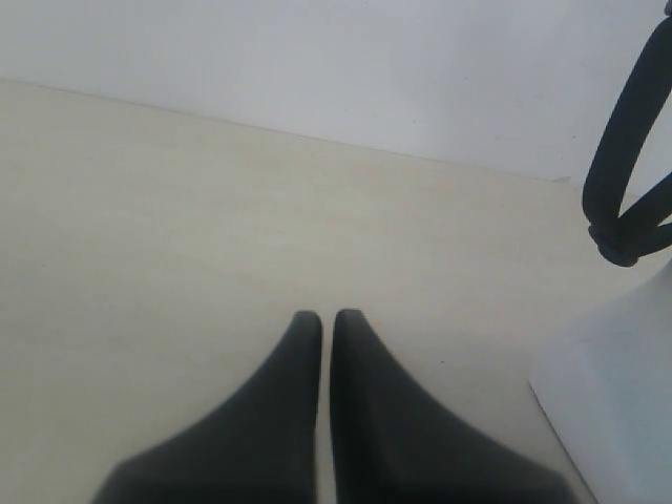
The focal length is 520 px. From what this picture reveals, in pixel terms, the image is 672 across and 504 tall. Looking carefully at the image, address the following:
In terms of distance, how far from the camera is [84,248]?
41.2 cm

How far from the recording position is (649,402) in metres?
0.29

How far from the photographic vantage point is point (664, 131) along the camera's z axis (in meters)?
0.67

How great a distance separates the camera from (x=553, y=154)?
0.69 meters

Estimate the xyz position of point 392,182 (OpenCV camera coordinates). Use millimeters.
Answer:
(70, -56, 617)

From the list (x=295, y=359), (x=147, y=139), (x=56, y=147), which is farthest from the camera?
(x=147, y=139)

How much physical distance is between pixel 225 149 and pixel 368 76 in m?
0.19

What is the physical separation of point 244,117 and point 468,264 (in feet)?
1.13

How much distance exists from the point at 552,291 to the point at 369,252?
176 mm

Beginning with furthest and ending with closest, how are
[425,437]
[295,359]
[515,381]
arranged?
1. [515,381]
2. [295,359]
3. [425,437]

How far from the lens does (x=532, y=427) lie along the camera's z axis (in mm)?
346

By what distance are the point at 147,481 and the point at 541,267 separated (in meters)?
0.52

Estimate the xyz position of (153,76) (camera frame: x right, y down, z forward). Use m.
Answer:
(-0.218, -0.185, 0.632)

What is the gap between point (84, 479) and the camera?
0.27 metres

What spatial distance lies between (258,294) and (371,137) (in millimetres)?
340

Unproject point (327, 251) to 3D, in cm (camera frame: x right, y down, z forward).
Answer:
(-0.6, 2.1, 47.1)

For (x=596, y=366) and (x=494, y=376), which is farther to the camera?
(x=494, y=376)

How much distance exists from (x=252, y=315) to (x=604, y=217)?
24.1 centimetres

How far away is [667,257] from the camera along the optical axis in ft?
1.91

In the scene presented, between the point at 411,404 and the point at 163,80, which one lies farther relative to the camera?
the point at 163,80

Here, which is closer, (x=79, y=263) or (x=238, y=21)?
(x=79, y=263)

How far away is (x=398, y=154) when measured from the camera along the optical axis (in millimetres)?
687

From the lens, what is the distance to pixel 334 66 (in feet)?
2.05
